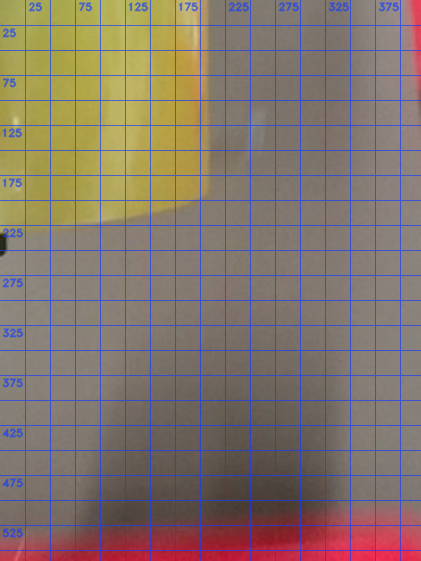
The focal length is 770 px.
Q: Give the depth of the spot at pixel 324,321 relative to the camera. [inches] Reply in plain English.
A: The camera's distance to the spot at pixel 324,321 comes out to 15.7 inches.
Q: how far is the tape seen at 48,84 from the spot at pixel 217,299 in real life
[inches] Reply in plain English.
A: The direct distance between the spot at pixel 217,299 and the tape seen at 48,84 works out to 12.4 inches.
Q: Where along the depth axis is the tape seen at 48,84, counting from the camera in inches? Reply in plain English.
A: In this image, the depth of the tape seen at 48,84 is roughly 4.9 inches.
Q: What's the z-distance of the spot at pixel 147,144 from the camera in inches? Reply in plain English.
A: The depth at the spot at pixel 147,144 is 5.5 inches.
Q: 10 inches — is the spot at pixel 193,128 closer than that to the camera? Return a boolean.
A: true
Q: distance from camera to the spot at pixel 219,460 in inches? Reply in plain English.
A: Measured from the camera, the spot at pixel 219,460 is 14.9 inches away.
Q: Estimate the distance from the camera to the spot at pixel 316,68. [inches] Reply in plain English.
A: Seen from the camera, the spot at pixel 316,68 lies at a depth of 20.6 inches.
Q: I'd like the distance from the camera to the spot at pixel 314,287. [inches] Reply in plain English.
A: From where the picture was taken, the spot at pixel 314,287 is about 16.3 inches away.
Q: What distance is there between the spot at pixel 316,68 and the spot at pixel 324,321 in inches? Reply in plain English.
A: Between the spot at pixel 316,68 and the spot at pixel 324,321, the distance is 8.3 inches.
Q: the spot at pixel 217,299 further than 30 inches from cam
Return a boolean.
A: false
